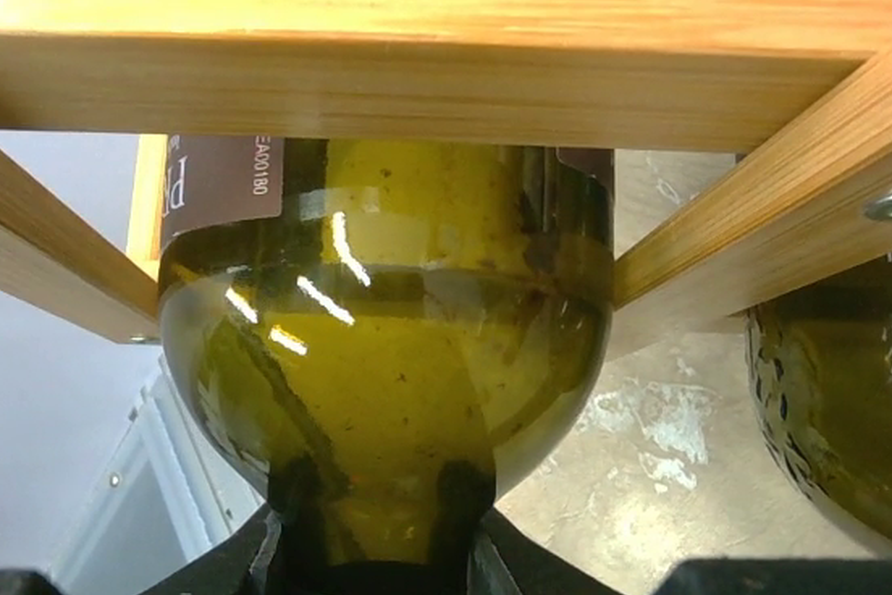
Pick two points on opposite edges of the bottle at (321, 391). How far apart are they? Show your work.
Real size: about 6.2 cm
Endpoints: (177, 386), (582, 402)
Size in the image = sqrt((582 - 177)^2 + (402 - 386)^2) = 405 px
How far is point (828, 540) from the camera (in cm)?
19.8
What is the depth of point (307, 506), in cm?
10.1
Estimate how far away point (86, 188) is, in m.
0.372
